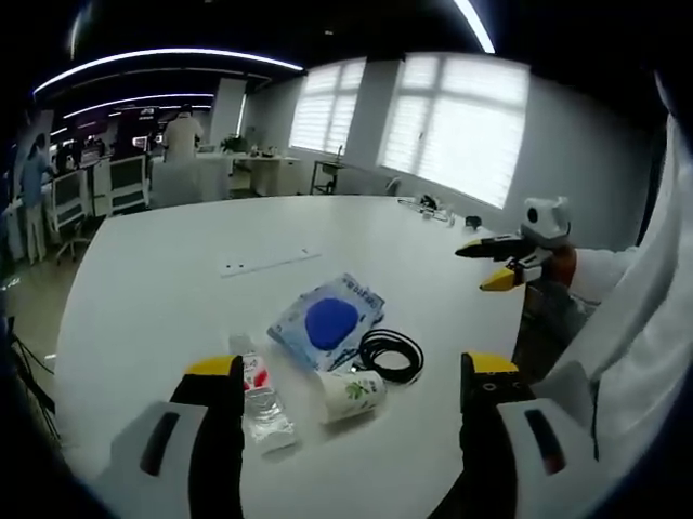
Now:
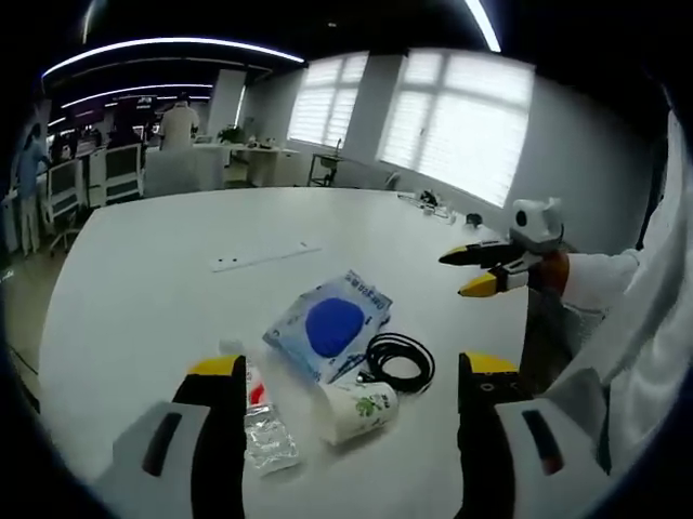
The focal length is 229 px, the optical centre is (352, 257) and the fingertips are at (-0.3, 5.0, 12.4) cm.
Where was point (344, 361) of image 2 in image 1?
[340, 354]
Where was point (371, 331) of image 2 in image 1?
[365, 327]
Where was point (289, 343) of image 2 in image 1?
[290, 337]
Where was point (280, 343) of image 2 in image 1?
[282, 337]
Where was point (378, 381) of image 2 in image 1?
[368, 370]
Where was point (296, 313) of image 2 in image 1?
[296, 311]
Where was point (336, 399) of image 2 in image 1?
[329, 384]
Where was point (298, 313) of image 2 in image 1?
[298, 311]
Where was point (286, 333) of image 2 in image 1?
[287, 329]
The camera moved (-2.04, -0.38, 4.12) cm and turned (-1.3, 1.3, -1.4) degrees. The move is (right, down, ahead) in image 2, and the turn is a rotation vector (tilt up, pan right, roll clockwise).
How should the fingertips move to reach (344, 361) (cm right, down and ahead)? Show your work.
Match in image 1: (340, 354)
Lens distortion: too large to triangulate
Estimated depth ≈ 30.7 cm
Right of the camera ≈ -1.1 cm
Down from the camera ≈ 15.1 cm
Offset = (right, down, depth) − fingertips = (-1.1, 15.1, 30.7) − (-0.3, 5.0, 12.4) = (-0.8, 10.1, 18.3) cm
If I closed now, would that point be between the fingertips? no
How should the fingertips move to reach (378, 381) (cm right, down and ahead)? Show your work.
Match in image 1: (368, 370)
Lens distortion: noticeable, but triangulation still works here
Corrected for the turn = (368, 370) rotated by (1.3, -1.3, 1.4) degrees = (360, 364)
Shift in x = 360 − 378 = -18 px
Pixels from centre = 360 − 352 = 8 px
Depth = (focal length × move right − pixels from centre × move ahead) / shift = (229 × (-2.04) − 8 × 4.12) / (-18) = (-467.16 − 32.96) / (-18) = -500.12 / (-18) = 27.8 cm
Right of the camera ≈ 3.5 cm
Down from the camera ≈ 16.9 cm
Offset = (right, down, depth) − fingertips = (3.5, 16.9, 27.8) − (-0.3, 5.0, 12.4) = (3.8, 11.9, 15.4) cm
If I closed now, would that point be between the fingertips? no
